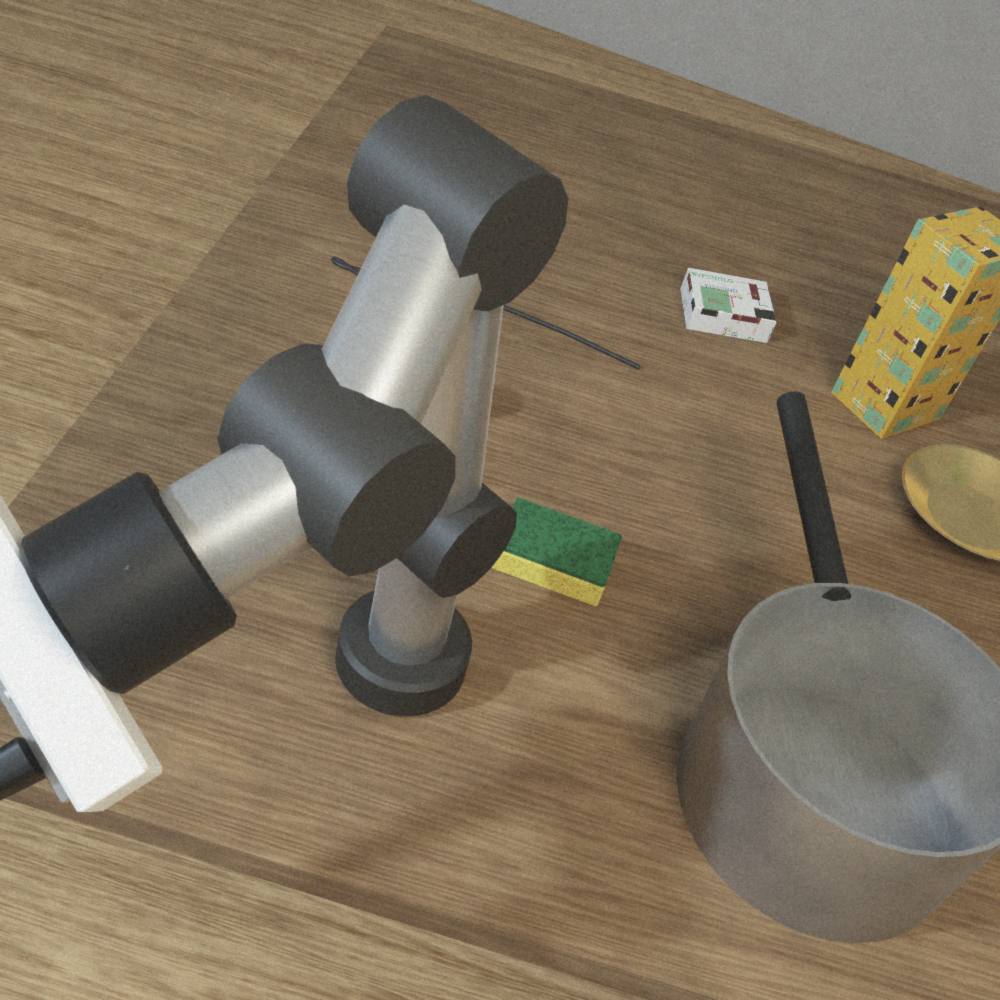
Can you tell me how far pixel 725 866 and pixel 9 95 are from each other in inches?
112.09

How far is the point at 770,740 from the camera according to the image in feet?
2.732

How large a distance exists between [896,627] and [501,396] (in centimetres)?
40.3

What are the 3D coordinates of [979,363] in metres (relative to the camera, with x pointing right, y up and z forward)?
(0.502, 0.143, 1.241)

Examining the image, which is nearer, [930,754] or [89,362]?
[930,754]

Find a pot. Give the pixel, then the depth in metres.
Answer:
(845, 742), 0.844 metres

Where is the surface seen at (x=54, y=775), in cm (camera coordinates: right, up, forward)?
(-17.3, -10.7, 46.0)

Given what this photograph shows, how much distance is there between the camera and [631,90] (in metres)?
3.637

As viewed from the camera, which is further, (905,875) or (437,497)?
(905,875)

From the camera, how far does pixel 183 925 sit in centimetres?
156.7

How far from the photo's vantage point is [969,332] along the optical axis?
105.6cm

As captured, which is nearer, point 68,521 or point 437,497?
point 68,521

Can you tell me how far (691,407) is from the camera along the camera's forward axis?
43.00 inches

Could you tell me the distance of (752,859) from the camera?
720 mm

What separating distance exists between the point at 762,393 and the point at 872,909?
1.797 feet

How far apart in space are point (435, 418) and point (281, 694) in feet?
0.874

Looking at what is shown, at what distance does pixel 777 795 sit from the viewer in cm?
67.9

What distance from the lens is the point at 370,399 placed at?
48.5 centimetres
